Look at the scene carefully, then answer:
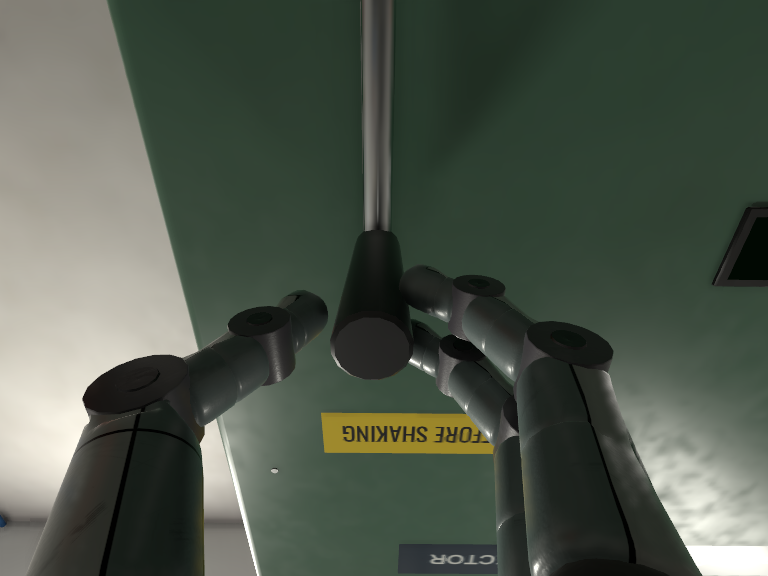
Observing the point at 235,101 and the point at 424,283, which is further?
the point at 235,101

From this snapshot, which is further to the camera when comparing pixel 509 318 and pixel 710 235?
pixel 710 235

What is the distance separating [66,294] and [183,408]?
162.8 centimetres

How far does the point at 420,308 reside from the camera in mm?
115

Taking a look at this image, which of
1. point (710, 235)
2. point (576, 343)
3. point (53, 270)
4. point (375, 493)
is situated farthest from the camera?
point (53, 270)

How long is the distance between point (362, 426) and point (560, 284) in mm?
204

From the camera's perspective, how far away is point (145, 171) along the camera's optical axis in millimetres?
1068

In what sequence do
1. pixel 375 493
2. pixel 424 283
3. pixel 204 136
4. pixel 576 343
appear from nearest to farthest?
pixel 576 343 → pixel 424 283 → pixel 204 136 → pixel 375 493

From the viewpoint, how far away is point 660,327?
0.860 ft

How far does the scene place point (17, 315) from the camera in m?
1.286

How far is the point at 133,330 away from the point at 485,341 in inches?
62.60

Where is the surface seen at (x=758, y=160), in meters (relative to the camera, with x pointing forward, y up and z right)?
(0.211, 0.080, 0.235)

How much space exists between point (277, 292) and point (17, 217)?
4.813 feet

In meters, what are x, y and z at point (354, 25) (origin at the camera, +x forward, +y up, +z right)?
(0.183, 0.142, -0.016)

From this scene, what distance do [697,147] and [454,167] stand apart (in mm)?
150

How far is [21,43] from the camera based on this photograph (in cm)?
92.9

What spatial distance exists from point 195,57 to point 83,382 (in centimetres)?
177.3

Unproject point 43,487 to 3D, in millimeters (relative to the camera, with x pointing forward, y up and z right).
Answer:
(1699, -1005, -1716)

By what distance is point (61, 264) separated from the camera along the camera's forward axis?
1.199m

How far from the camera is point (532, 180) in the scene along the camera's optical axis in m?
0.216

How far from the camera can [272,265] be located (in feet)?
0.789

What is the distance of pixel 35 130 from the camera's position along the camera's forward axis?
1019mm

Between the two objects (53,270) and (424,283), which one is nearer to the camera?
(424,283)
